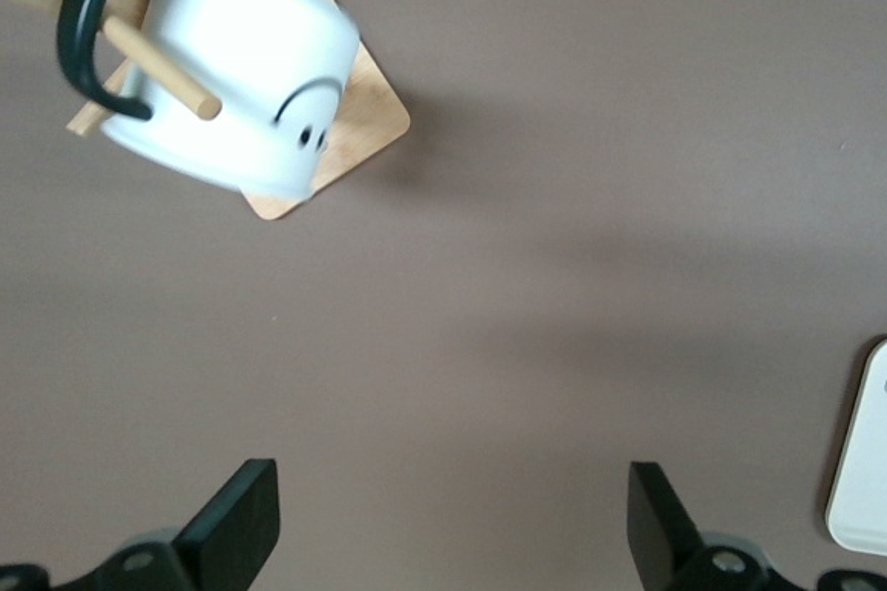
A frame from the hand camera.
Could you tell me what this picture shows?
A white mug with a simple face drawn on it hangs on a wooden rack above a plain brownish-grey surface, with a white object at the right edge and two dark gripper fingers at the bottom.

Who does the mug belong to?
The photo doesn't show who owns it, so I can't tell.

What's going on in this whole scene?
A robot's gripper, with two black fingers open at the bottom of the view, is over a mostly bare brownish-grey surface. In the upper left, a white mug with a dark handle and a cartoon-like face is on a wooden stand with pegs. Part of a white object with rounded corners shows at the right edge.

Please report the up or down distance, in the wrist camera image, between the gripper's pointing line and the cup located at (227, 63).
Up: 5.4 inches.

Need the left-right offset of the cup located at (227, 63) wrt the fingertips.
Left: 3.8 inches.

